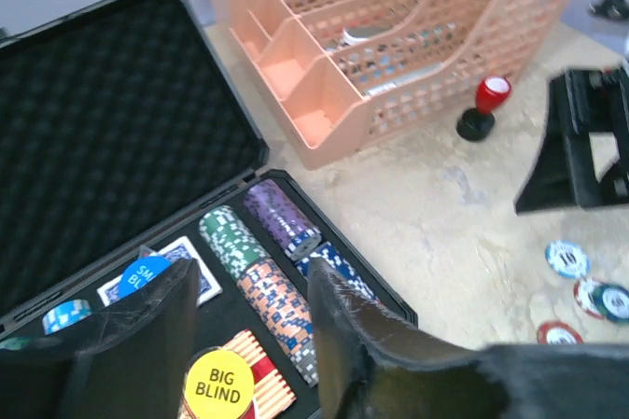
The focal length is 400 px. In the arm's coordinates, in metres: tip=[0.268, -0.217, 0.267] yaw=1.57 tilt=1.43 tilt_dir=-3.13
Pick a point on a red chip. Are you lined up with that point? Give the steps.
Red chip: at (554, 332)
Spot straight below the gripper: (275, 371)
Error right in the image ~ 0.258 m
Error up in the image ~ 0.041 m
Image right, in the arm's axes = (cos(yaw), sin(yaw)) = (cos(1.57), sin(1.57)) = (0.001, 1.000)
Image up, in the arm's axes = (-sin(yaw), cos(yaw)) = (-1.000, 0.001)
Move = error right * image right + error up * image up = 0.258 * (0.001, 1.000) + 0.041 * (-1.000, 0.001) = (-0.041, 0.258) m
New position = tip + move = (0.268, -0.217) + (-0.041, 0.258) = (0.227, 0.041) m
Distance to move = sqrt((-0.041)**2 + 0.258**2) = 0.261 m
Lined up (within 0.02 m)? 0.261 >= 0.02, so no
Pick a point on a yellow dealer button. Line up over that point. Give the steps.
Yellow dealer button: at (219, 381)
Spot straight below the gripper: (275, 371)
Error right in the image ~ -0.040 m
Error up in the image ~ -0.009 m
Image right, in the arm's axes = (cos(yaw), sin(yaw)) = (cos(1.57), sin(1.57)) = (0.001, 1.000)
Image up, in the arm's axes = (-sin(yaw), cos(yaw)) = (-1.000, 0.001)
Move = error right * image right + error up * image up = -0.040 * (0.001, 1.000) + (-0.009) * (-1.000, 0.001) = (0.009, -0.040) m
New position = tip + move = (0.268, -0.217) + (0.009, -0.040) = (0.277, -0.257) m
Distance to move = sqrt(0.009**2 + (-0.040)**2) = 0.041 m
Lined up already (within 0.02 m)? 0.041 >= 0.02, so no
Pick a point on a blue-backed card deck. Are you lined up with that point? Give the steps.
Blue-backed card deck: at (184, 248)
Spot straight below the gripper: (275, 371)
Error right in the image ~ -0.083 m
Error up in the image ~ 0.106 m
Image right, in the arm's axes = (cos(yaw), sin(yaw)) = (cos(1.57), sin(1.57)) = (0.001, 1.000)
Image up, in the arm's axes = (-sin(yaw), cos(yaw)) = (-1.000, 0.001)
Move = error right * image right + error up * image up = -0.083 * (0.001, 1.000) + 0.106 * (-1.000, 0.001) = (-0.106, -0.083) m
New position = tip + move = (0.268, -0.217) + (-0.106, -0.083) = (0.162, -0.300) m
Distance to move = sqrt((-0.106)**2 + (-0.083)**2) = 0.135 m
Lined up (within 0.02 m)? 0.135 >= 0.02, so no
